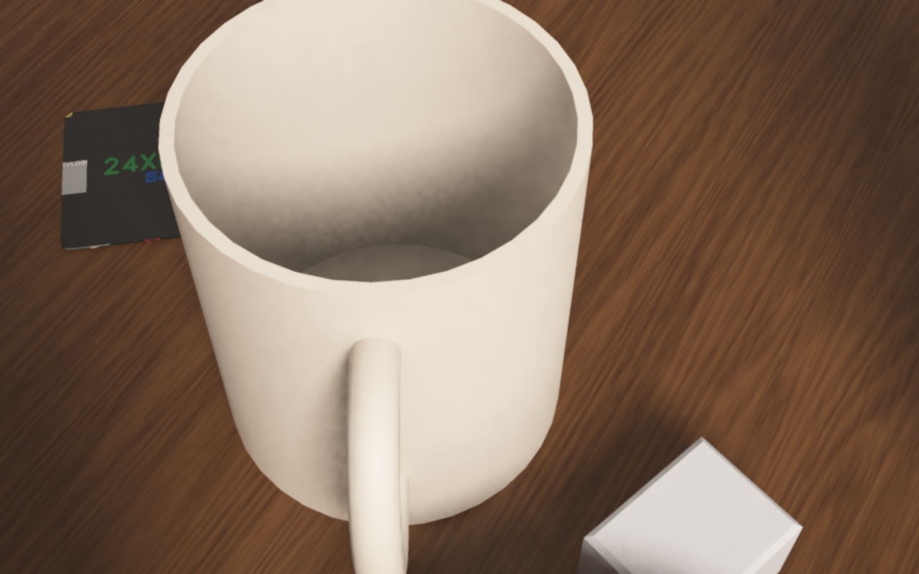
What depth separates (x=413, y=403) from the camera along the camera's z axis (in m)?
0.262

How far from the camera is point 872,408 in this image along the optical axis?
0.330m

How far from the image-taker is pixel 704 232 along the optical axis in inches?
14.34

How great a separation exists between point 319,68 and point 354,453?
0.346 feet

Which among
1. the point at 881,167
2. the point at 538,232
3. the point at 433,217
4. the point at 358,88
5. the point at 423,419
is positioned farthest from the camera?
the point at 881,167

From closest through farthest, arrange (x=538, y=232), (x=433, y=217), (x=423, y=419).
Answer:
1. (x=538, y=232)
2. (x=423, y=419)
3. (x=433, y=217)

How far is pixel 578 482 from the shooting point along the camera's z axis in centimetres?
31.8

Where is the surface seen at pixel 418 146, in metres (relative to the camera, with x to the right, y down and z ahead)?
(-0.010, -0.036, 0.322)

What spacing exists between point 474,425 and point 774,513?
0.231ft

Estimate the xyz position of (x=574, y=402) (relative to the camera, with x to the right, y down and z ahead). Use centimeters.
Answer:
(3.0, 3.0, 33.1)

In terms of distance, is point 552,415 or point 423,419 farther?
point 552,415

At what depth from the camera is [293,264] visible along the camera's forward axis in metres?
0.344

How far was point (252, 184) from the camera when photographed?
0.307 metres

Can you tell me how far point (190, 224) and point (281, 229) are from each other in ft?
0.296

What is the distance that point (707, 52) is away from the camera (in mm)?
407

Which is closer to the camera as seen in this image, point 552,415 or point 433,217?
point 552,415

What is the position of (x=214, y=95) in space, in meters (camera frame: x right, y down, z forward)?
(-0.054, -0.042, 0.274)

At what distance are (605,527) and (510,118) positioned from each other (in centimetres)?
9.7

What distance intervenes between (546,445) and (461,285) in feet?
0.334

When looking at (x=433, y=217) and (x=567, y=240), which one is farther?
(x=433, y=217)

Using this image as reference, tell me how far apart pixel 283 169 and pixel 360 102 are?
1.03 inches

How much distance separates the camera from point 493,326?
250mm

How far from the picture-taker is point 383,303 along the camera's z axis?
0.760 feet
